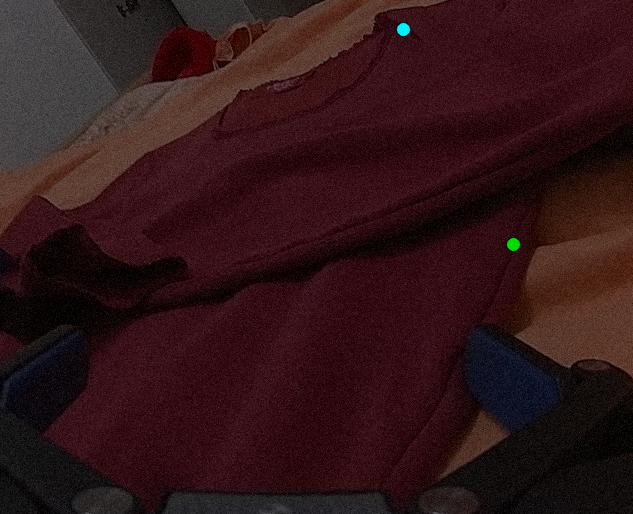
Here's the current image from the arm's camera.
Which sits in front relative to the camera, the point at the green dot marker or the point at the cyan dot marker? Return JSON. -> {"value": "point at the green dot marker"}
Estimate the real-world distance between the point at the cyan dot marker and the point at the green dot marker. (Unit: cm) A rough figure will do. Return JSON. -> {"value_cm": 26}
